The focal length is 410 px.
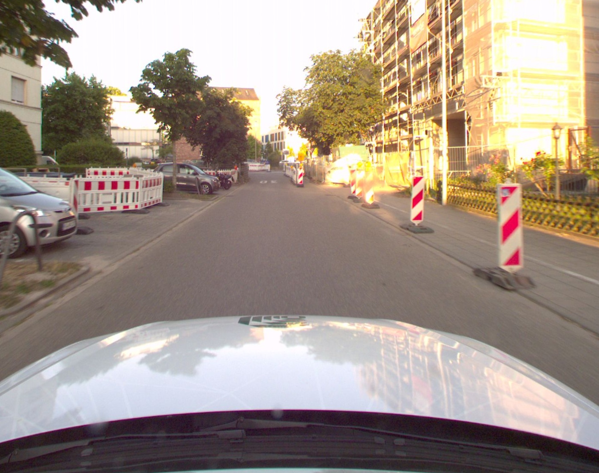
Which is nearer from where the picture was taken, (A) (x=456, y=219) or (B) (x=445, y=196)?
(A) (x=456, y=219)

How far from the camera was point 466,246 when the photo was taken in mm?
7923

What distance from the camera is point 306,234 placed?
8.99 m

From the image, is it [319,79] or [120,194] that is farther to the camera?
[319,79]

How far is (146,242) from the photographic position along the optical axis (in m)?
8.31

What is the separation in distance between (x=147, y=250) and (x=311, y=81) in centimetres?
2724

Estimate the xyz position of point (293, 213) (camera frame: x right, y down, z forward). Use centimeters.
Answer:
(-24, -72, 1279)

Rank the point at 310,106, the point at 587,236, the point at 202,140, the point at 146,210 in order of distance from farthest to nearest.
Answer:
the point at 202,140, the point at 310,106, the point at 146,210, the point at 587,236

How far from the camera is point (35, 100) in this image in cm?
2597

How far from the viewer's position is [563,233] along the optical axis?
9.01m

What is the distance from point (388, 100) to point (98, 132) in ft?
99.2

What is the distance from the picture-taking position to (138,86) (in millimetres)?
16015

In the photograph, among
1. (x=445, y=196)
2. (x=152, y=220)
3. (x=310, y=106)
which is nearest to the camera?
(x=152, y=220)

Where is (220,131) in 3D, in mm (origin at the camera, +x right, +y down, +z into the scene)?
(-6303, -8156, 31433)

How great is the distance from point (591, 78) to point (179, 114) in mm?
18877

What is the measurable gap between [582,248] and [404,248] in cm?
295

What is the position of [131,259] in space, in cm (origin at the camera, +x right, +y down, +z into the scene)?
(-284, 38, 692)

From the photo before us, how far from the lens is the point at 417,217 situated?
11930 mm

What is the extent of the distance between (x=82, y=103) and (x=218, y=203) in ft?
103

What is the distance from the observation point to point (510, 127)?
18406mm

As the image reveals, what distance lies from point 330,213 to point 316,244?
5066 mm

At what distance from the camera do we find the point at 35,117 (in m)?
26.1

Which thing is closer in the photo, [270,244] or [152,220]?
[270,244]
